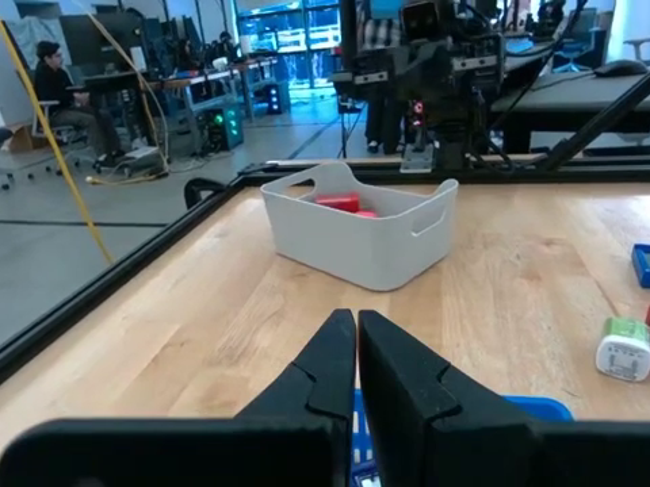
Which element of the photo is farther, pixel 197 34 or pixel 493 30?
pixel 197 34

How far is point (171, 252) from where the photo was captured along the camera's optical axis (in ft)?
1.870

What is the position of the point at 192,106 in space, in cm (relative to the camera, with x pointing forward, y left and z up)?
(483.1, 146.9, 152.6)

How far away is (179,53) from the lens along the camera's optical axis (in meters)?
4.784

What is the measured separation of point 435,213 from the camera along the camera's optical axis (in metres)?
0.439

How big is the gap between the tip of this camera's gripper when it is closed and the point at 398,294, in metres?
0.329

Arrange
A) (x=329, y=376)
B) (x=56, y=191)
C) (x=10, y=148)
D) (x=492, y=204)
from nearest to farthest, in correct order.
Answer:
(x=329, y=376) < (x=492, y=204) < (x=56, y=191) < (x=10, y=148)

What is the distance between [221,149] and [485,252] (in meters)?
4.857

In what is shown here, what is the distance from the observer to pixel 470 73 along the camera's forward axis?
20.32 inches

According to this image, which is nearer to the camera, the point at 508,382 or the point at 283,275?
the point at 508,382

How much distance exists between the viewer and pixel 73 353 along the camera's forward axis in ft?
1.264

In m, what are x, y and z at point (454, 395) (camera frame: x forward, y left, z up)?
(0.064, -0.019, -0.022)

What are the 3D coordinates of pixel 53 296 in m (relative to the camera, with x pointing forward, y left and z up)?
(2.257, 1.436, -0.283)

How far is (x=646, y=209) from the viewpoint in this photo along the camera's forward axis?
567mm

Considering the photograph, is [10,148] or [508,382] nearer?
[508,382]

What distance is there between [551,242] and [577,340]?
18.3 centimetres

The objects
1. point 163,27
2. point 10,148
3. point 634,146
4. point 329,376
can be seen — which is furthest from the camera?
point 10,148

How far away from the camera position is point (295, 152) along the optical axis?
4467mm

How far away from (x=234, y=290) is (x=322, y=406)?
419 millimetres

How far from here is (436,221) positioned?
1.469 feet

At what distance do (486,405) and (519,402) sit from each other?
0.189m

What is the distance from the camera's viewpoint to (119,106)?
15.254 ft

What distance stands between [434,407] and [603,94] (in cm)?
110.9

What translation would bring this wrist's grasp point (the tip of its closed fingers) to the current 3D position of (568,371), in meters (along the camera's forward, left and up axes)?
(0.209, -0.168, -0.072)

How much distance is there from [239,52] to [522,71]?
4.576m

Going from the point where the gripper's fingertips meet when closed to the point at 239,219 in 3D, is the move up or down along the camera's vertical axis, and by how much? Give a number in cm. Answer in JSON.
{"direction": "up", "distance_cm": 5.5}

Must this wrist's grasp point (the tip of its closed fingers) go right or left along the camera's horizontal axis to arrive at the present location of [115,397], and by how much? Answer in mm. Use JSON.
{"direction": "left", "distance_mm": 169}
